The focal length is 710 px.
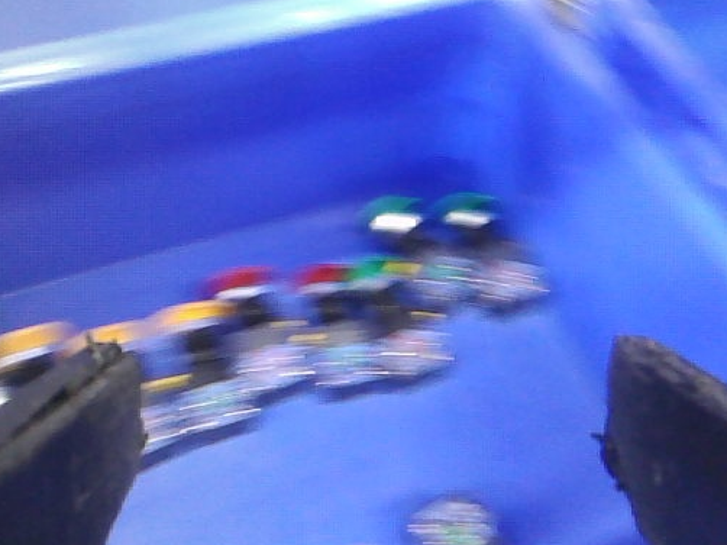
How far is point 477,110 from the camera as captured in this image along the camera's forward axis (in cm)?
44.7

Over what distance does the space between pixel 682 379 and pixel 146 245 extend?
1.311 feet

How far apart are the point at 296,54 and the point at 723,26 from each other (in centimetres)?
31.8

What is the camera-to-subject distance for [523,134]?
1.347ft

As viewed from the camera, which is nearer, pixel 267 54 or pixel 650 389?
pixel 650 389

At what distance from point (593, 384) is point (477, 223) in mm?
119

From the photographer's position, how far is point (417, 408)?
42.0 centimetres

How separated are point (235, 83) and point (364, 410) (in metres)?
0.20

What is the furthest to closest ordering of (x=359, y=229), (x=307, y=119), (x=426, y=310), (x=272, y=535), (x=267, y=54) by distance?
(x=359, y=229) → (x=426, y=310) → (x=307, y=119) → (x=272, y=535) → (x=267, y=54)

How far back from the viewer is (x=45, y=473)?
3.13 inches

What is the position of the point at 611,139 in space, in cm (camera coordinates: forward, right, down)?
(33.9, 12.0, -6.4)

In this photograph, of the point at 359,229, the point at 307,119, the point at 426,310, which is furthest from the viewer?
the point at 359,229

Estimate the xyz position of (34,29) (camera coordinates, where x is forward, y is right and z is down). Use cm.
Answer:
(56.7, -26.6, -19.6)

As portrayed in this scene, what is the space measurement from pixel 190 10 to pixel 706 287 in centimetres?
46.6

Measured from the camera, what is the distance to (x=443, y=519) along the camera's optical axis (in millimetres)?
367

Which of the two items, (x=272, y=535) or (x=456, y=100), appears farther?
(x=456, y=100)

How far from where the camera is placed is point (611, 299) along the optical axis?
384 mm

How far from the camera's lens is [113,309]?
1.437 ft

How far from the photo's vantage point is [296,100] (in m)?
0.39

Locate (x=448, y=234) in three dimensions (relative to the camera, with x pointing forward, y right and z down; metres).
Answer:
(0.474, 0.057, -0.026)

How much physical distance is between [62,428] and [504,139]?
38.3cm

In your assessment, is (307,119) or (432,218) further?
(432,218)

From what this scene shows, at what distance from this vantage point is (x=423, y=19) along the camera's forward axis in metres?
0.38
